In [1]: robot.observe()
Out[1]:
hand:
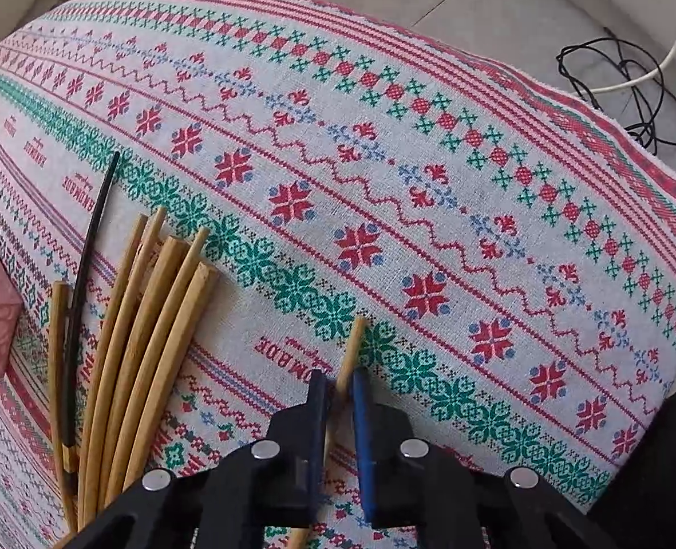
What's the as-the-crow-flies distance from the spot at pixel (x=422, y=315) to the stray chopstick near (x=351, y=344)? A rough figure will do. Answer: 3 centimeters.
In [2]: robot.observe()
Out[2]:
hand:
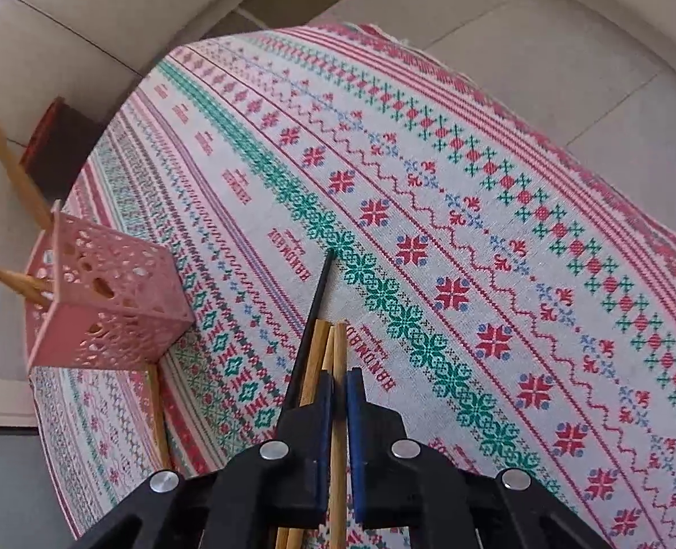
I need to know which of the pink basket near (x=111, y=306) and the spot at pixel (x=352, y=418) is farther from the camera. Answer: The pink basket near (x=111, y=306).
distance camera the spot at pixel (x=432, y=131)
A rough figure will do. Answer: 18 centimeters.
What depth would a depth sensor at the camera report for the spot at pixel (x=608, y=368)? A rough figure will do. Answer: 11 centimeters.
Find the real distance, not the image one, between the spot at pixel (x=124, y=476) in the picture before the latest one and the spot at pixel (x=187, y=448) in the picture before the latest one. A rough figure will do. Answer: 5 centimeters.
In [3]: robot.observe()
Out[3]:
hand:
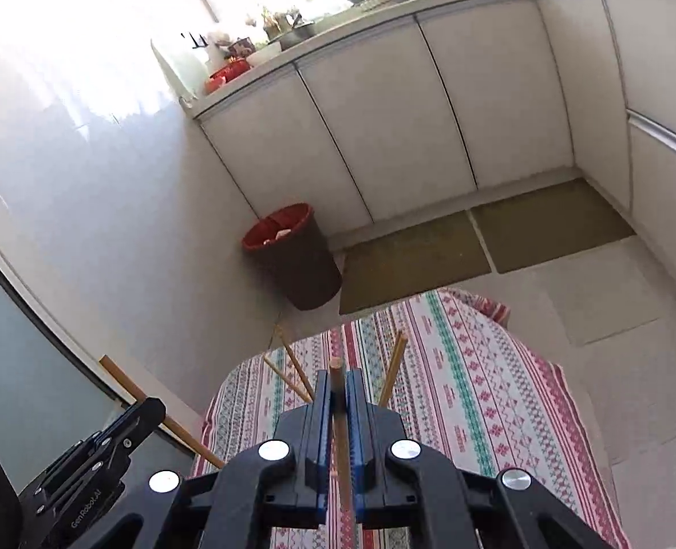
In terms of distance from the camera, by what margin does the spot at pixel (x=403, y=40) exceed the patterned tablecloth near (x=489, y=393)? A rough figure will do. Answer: 45 centimeters.
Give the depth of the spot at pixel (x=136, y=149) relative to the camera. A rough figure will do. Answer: 81 centimeters.
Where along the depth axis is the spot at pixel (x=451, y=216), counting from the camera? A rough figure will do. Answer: 128 centimeters.
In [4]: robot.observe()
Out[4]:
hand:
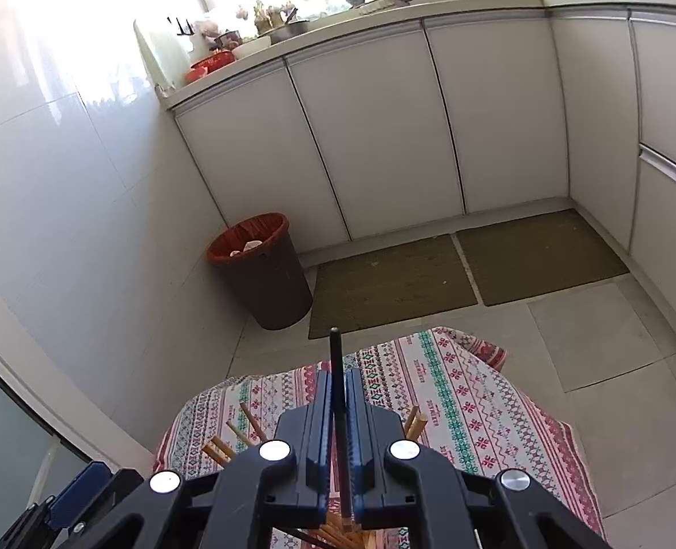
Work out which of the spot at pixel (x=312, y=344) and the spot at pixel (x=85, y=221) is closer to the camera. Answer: The spot at pixel (x=85, y=221).
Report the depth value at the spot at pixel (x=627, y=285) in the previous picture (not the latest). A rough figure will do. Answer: 70 centimeters.
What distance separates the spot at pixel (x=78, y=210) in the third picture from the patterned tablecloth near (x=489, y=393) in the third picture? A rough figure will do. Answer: 84 centimeters.
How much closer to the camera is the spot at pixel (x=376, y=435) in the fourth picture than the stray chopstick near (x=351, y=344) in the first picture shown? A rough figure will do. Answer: 3 centimeters.
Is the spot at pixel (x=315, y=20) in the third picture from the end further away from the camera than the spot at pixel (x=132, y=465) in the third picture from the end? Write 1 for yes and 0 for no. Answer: 1
